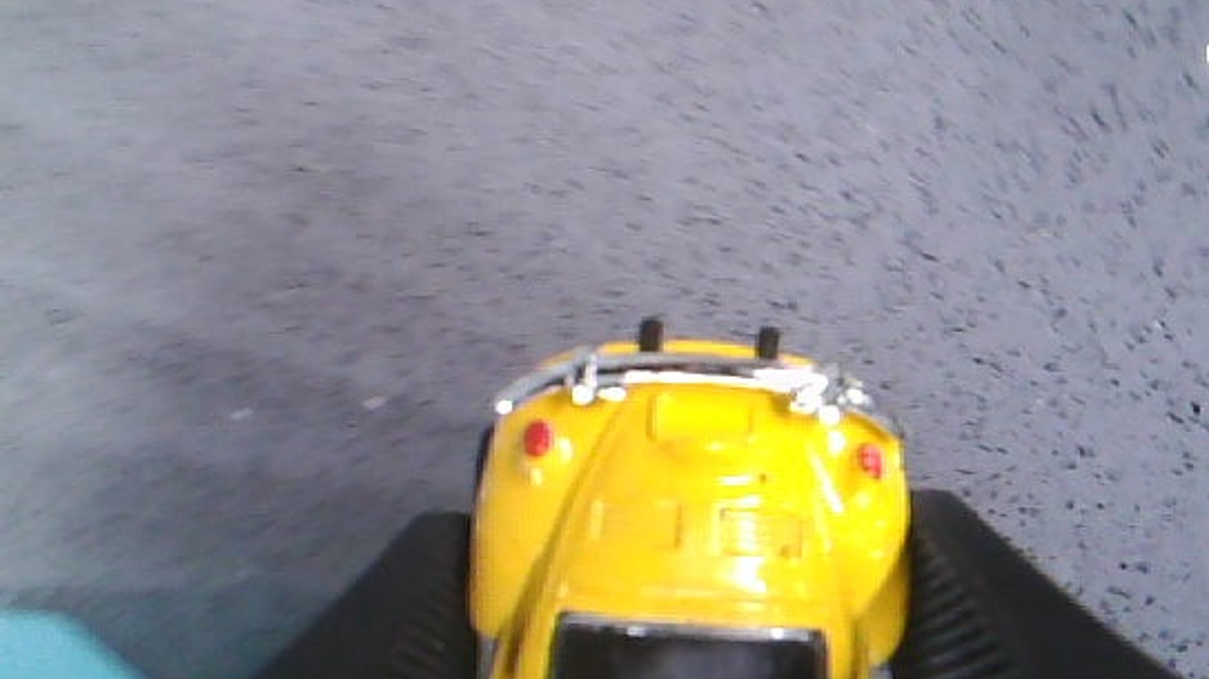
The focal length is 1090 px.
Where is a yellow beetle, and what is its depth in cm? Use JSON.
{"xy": [691, 575], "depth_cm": 9.6}
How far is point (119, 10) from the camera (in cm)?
36.0
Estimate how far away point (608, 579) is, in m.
0.096
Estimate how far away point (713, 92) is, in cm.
30.6
